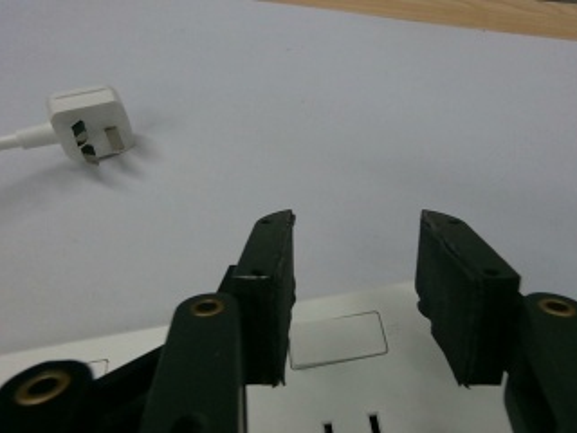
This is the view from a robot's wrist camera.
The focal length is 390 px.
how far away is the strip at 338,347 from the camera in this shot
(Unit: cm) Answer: Around 11.7 cm.
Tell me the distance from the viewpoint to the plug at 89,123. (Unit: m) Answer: Estimated at 0.214 m.
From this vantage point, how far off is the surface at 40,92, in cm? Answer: Depth: 29.2 cm.
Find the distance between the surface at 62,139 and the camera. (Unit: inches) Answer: I'd estimate 8.3 in.
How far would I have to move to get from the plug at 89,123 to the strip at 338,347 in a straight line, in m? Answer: About 0.177 m.
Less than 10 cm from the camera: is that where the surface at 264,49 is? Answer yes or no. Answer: no
